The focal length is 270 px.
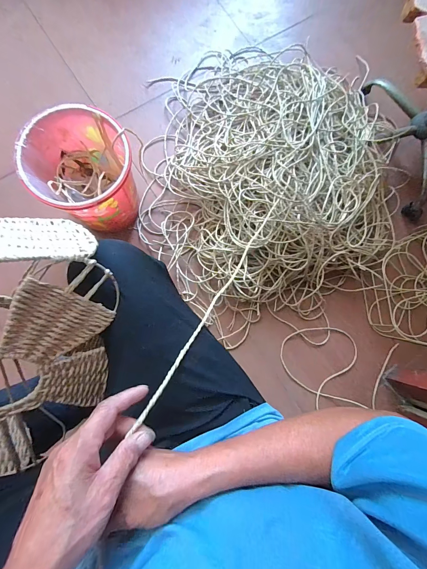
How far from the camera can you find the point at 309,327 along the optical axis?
2.783ft

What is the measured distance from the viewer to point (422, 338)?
884 mm

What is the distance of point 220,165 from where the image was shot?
2.532 ft

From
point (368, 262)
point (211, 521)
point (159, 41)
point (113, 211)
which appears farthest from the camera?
point (159, 41)

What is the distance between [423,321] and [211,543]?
0.90 meters

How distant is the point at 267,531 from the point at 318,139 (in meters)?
0.86

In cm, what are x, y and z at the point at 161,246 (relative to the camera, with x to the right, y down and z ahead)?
(-16.3, -11.8, 85.4)

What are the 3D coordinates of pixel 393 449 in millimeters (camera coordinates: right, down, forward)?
(179, 165, 272)

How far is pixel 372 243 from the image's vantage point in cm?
82.8

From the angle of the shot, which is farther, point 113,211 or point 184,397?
point 113,211

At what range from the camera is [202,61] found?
0.93 m

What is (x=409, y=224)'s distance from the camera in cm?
89.3

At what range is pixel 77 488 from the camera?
0.24 meters

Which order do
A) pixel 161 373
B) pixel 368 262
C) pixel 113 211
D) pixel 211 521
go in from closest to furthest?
pixel 211 521
pixel 161 373
pixel 113 211
pixel 368 262

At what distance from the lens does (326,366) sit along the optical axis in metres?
0.83

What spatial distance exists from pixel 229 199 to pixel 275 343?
448 mm

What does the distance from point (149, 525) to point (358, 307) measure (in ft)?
2.72

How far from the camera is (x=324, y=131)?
79.3cm

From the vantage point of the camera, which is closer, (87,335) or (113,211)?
(87,335)

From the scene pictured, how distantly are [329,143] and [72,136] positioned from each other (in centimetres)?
68.8

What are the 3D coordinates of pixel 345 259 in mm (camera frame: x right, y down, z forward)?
(387, -74, 797)

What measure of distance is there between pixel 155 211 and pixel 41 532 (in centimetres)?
78.2

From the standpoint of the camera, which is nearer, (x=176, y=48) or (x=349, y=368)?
(x=349, y=368)
